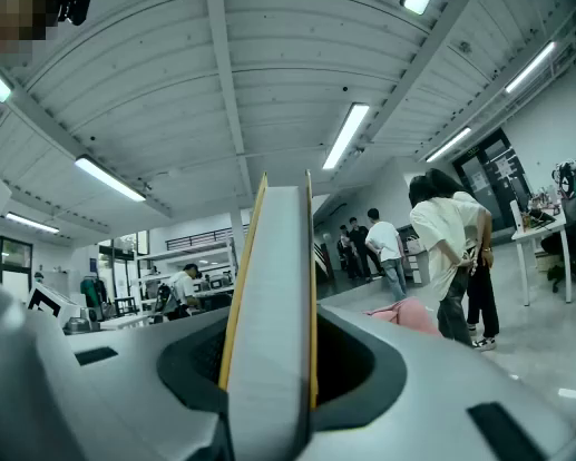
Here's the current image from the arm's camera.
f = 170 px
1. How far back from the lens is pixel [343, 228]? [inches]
190.9 in, roughly.
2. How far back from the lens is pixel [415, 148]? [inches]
123.8 in, roughly.
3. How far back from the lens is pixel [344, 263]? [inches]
191.5 in, roughly.
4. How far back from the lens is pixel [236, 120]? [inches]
60.4 in, roughly.
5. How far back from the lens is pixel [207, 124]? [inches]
62.9 in, roughly.
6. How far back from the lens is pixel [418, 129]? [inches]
96.7 in, roughly.
